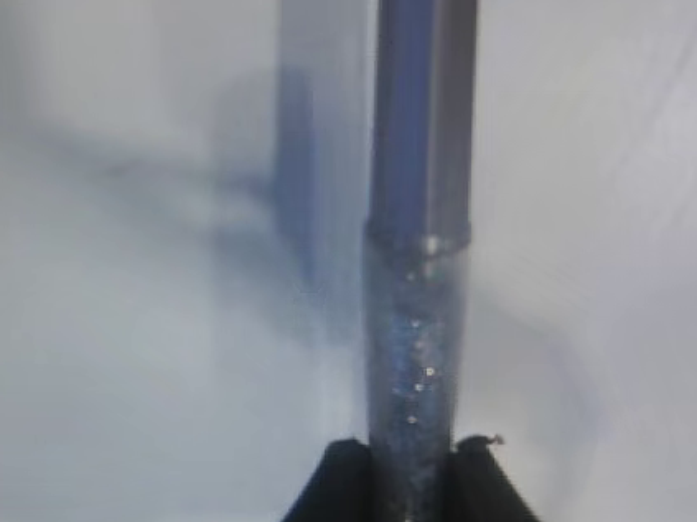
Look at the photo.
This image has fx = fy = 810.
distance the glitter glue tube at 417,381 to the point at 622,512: 6.9 cm
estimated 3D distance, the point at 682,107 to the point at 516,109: 2.6 cm
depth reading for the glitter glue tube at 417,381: 10.4 cm
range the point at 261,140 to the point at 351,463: 5.1 cm
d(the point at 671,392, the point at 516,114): 5.8 cm
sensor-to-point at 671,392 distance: 14.1 cm
